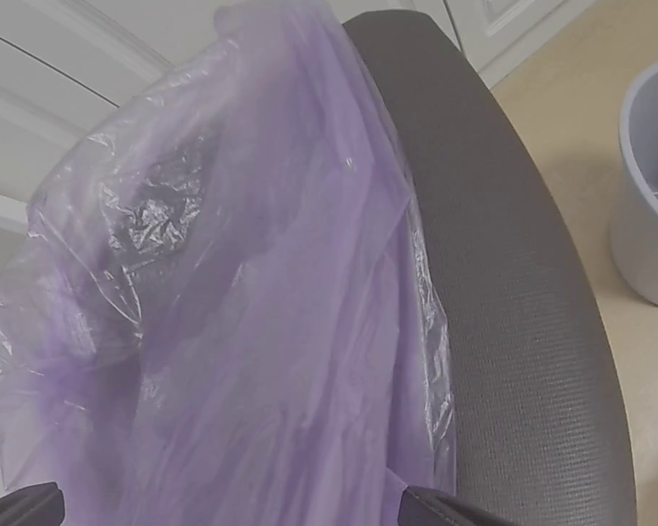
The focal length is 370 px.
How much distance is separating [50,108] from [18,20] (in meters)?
0.103

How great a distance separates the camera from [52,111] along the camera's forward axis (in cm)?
32.2

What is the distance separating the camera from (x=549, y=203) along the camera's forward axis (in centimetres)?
15.5

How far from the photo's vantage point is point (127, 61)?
33.6cm

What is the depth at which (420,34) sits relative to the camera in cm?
21.6

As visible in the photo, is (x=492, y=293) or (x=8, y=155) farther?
(x=8, y=155)

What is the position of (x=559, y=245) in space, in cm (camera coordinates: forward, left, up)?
(14.4, -9.2, 0.9)

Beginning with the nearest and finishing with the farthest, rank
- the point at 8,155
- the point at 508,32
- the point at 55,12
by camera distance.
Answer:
the point at 55,12 < the point at 8,155 < the point at 508,32

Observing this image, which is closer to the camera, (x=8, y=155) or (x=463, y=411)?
(x=463, y=411)

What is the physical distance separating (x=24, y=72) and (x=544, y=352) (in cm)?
46.5

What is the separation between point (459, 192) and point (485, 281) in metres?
0.041

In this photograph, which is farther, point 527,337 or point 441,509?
point 527,337

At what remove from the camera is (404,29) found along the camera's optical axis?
0.221 metres

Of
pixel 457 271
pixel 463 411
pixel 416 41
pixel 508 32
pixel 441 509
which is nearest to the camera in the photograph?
pixel 441 509

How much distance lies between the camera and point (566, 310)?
0.431 feet

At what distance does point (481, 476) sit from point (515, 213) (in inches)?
3.99

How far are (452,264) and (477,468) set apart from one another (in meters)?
0.077

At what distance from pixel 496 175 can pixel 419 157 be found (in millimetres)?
37

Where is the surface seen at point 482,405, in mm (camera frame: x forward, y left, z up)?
(129, -57, -49)

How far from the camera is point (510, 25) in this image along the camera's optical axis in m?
0.558

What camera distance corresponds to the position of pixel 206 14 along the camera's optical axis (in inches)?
13.67

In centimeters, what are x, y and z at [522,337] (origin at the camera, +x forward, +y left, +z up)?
(13.2, -7.2, -2.5)

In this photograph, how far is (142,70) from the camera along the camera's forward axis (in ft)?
1.155
